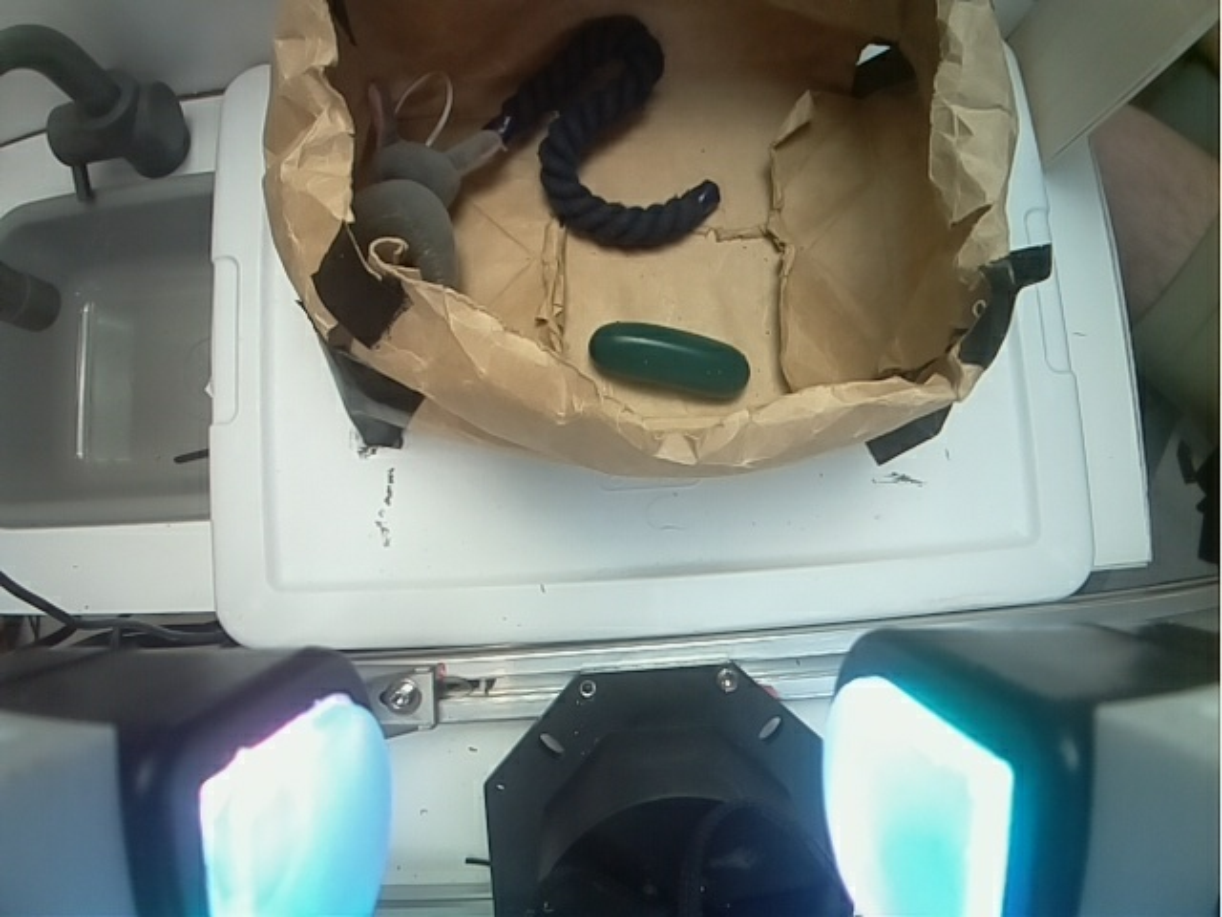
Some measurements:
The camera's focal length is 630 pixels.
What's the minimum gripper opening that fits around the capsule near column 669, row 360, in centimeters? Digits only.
3.0
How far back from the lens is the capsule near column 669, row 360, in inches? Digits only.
10.8
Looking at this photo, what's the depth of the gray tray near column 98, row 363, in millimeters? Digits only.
307
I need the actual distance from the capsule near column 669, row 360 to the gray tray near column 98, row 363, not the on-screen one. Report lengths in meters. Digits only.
0.288
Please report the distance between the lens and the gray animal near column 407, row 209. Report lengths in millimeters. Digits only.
259
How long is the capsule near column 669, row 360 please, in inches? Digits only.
2.8
